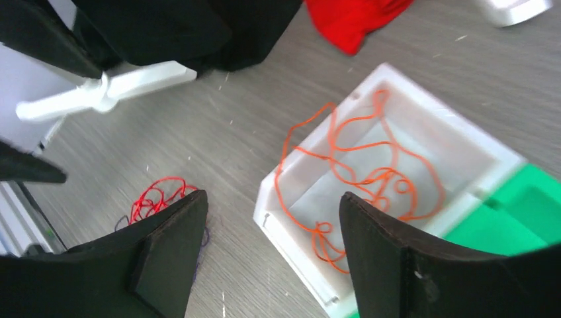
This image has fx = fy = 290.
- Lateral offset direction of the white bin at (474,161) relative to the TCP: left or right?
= right
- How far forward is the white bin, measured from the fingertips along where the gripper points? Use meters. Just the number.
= 0.053
